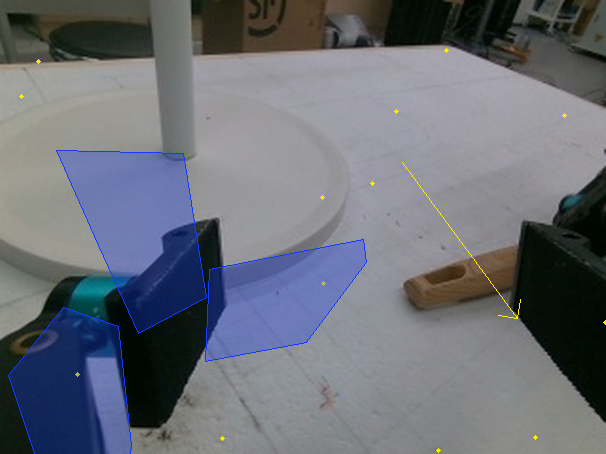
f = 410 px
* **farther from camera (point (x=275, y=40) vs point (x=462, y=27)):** point (x=462, y=27)
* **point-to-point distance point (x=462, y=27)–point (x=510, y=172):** 133.2 inches
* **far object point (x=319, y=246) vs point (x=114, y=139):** point (x=114, y=139)
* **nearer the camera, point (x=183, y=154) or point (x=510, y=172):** point (x=183, y=154)
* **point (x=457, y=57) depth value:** 26.6 inches
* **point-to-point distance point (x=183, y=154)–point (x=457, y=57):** 23.1 inches
